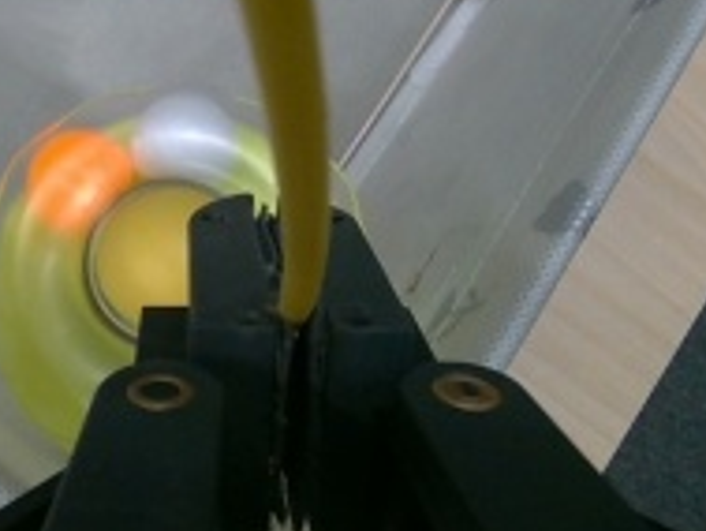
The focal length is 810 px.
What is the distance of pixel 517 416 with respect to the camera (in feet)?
0.24

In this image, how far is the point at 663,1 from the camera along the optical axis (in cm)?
17.2

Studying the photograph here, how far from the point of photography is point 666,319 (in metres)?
0.37

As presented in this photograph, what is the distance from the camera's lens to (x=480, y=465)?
0.221 feet

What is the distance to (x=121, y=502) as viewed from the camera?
0.195 feet

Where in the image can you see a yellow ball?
[151,256]

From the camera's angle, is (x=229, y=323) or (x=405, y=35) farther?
(x=405, y=35)

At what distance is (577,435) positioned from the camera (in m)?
0.36

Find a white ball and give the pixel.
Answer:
(188, 132)

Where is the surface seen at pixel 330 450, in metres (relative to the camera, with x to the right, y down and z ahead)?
(-0.003, 0.018, 0.084)

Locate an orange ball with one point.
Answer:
(80,173)

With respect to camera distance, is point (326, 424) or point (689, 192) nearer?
point (326, 424)

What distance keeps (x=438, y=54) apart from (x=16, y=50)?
0.571 feet

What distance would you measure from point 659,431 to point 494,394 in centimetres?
107.3

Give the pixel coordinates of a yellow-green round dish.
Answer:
(28, 327)

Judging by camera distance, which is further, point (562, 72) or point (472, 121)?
point (472, 121)

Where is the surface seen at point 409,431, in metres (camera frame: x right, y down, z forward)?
(0.004, 0.014, 0.074)

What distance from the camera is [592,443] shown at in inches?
14.26

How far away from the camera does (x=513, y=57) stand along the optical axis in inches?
9.78

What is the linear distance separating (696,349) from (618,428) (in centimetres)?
78.3

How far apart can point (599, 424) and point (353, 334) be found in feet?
0.99
